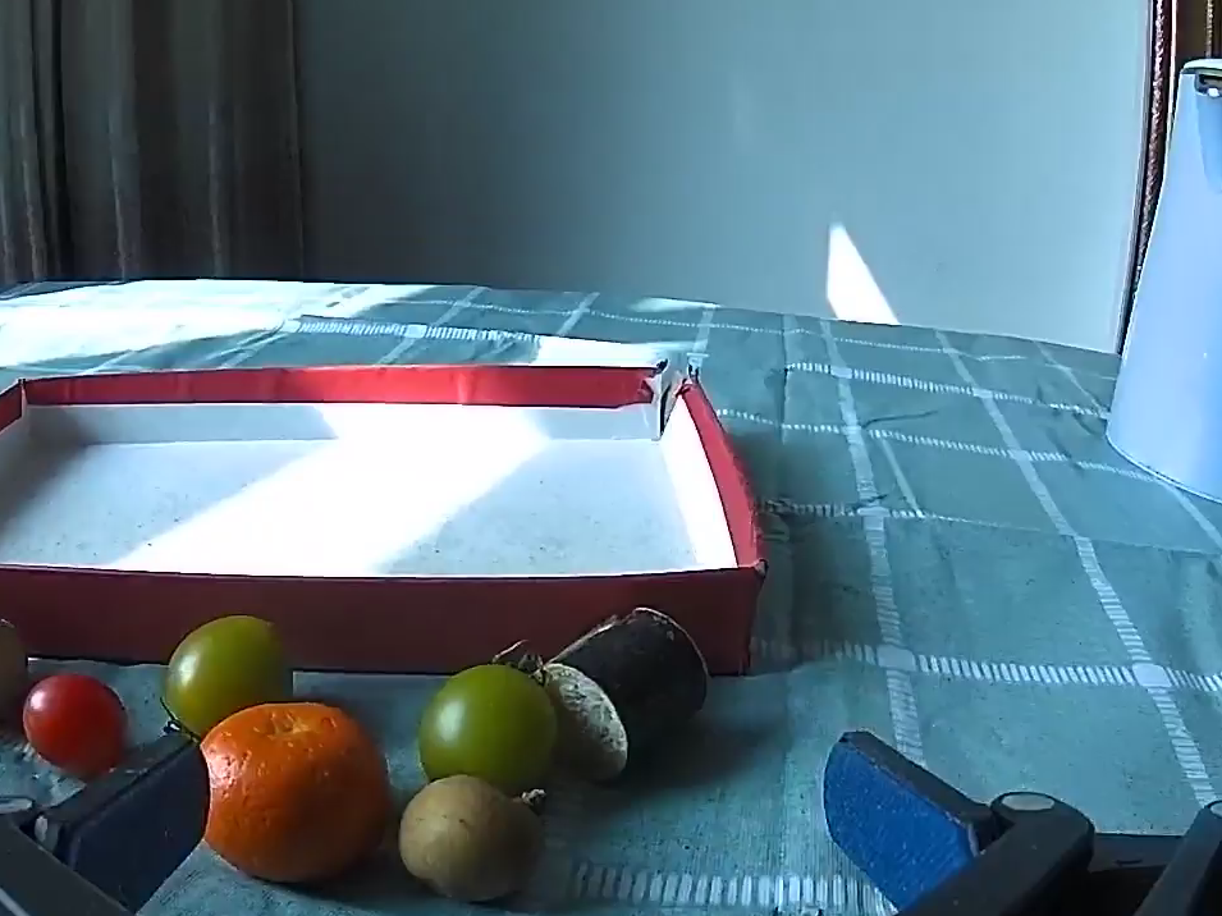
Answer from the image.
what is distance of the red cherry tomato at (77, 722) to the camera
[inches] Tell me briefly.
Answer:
Close to 9 inches.
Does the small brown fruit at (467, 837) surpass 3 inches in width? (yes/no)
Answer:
no
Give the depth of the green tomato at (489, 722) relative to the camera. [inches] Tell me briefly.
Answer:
About 8 inches.
